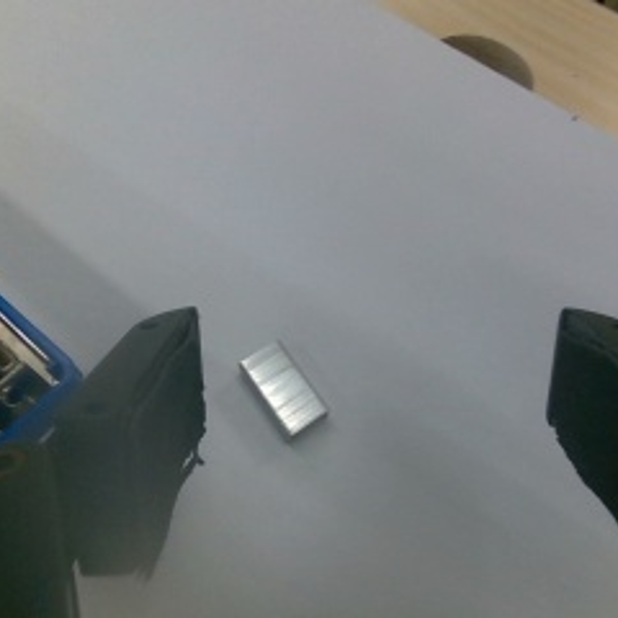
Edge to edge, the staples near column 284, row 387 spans 1.2 cm.
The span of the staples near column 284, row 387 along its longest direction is 2.5 cm.
